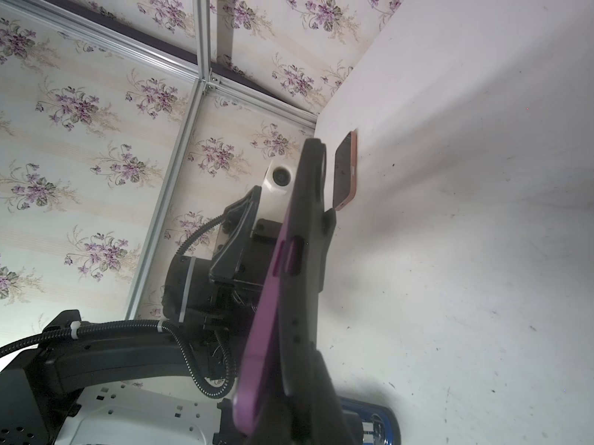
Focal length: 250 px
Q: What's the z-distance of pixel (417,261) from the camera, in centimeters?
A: 27.7
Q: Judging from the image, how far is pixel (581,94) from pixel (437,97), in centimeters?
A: 15.4
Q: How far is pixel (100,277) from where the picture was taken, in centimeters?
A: 66.2
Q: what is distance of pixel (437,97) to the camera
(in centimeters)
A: 31.0
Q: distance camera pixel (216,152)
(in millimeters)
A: 795
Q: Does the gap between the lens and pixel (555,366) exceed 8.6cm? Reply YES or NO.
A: YES.
